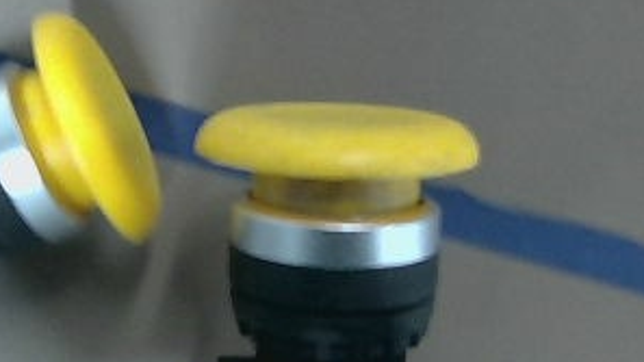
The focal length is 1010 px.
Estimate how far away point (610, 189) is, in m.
0.185
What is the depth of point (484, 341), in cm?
18.4
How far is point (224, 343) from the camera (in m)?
0.181
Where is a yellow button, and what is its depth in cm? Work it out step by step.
Pixel: (337, 144)
Opposite edges: (196, 138), (478, 145)
Apparent size = √((478 - 196)² + (145 - 138)²) = 282 px
Real size ≈ 3.8 cm
Distance = focal length × real size / apparent size = 1010 × 3.8 / 282 = 13.6 cm
